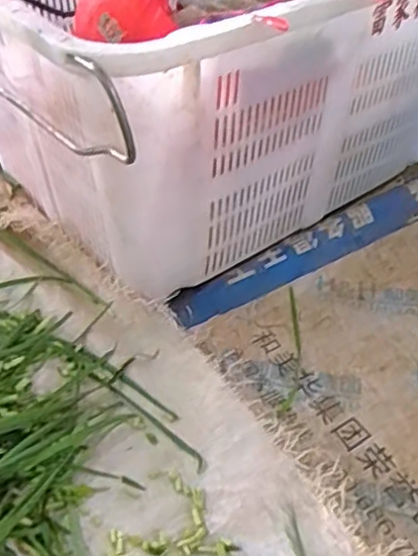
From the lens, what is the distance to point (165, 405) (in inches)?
26.49

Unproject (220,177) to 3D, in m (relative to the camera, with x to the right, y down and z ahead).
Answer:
(0.012, -0.110, 0.674)

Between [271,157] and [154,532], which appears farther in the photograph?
[271,157]

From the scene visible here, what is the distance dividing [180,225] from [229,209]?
62 mm

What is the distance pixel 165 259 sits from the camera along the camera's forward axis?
0.723m

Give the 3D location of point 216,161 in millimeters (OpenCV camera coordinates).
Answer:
(8, -124, 655)

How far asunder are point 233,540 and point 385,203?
1.722ft

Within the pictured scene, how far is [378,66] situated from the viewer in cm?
73.0

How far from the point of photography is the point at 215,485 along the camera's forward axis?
61.0 centimetres

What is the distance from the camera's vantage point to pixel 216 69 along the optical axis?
557 mm

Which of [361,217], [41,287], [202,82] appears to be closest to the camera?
[202,82]

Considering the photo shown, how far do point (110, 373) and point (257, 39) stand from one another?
387 millimetres

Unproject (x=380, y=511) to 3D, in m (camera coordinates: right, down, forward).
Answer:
(0.159, 0.214, 0.600)

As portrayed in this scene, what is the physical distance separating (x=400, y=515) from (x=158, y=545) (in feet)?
0.731

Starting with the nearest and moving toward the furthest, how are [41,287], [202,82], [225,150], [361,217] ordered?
1. [202,82]
2. [225,150]
3. [41,287]
4. [361,217]

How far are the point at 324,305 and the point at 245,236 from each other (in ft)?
0.427

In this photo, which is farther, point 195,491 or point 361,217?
point 361,217

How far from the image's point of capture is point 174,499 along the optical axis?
1.994ft

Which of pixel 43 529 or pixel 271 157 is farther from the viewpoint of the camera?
pixel 271 157

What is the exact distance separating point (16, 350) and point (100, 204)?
0.614 feet

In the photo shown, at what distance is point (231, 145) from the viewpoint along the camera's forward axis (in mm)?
651

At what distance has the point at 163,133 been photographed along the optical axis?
0.589m

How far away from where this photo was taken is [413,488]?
24.37 inches
